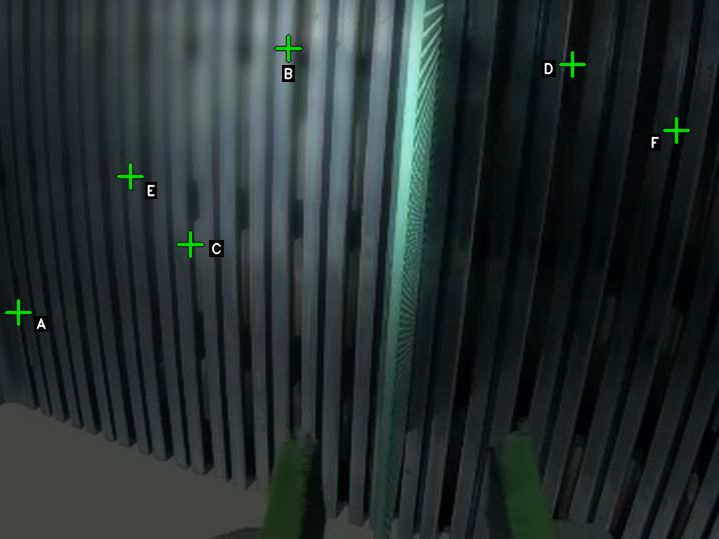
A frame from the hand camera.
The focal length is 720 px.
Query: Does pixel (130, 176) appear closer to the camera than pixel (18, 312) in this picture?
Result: Yep
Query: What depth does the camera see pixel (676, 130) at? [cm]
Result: 14 centimeters
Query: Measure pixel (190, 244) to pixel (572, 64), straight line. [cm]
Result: 11 centimeters
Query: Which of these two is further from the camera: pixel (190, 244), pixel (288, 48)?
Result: Pixel (190, 244)
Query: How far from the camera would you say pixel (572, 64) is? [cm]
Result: 15 centimeters
